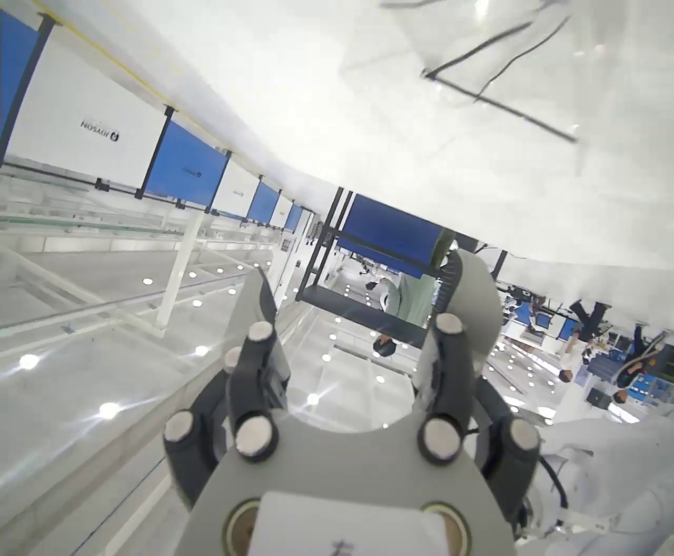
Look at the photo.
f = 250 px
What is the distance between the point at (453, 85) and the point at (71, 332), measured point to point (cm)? 511.3 cm.
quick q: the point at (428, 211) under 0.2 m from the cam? No.
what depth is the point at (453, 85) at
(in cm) 14.1 cm.
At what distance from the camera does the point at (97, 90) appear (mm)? 2096 mm.
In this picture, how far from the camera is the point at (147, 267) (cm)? 496.4 cm.
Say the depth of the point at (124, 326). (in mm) 3948 mm.
